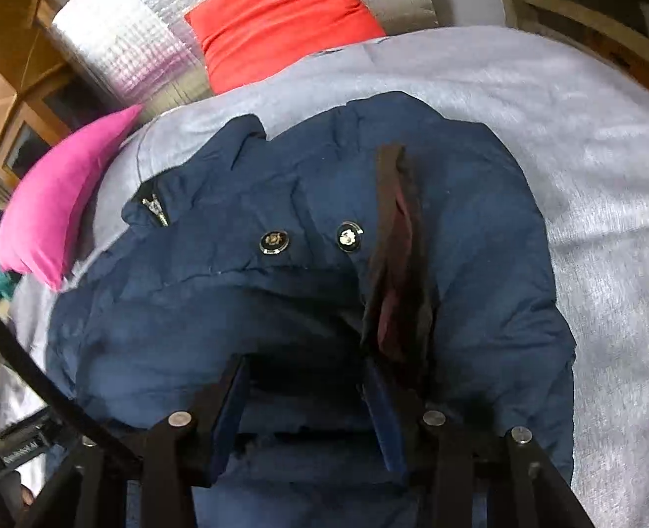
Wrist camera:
(1) Camera-to-pixel (222,24) range? Say it as you would aloud.
Solution: Fifty-three centimetres
(2) Quick one: depth of pixel (525,318)? Say it as you would aloud.
Solution: Ten centimetres
(3) Pixel (501,195) is how far from the camera? Say it as you would aloud.
Solution: Twelve centimetres
(4) Tell me the distance from the viewpoint to pixel (435,40). Say it as you would aloud.
Solution: Thirty-six centimetres
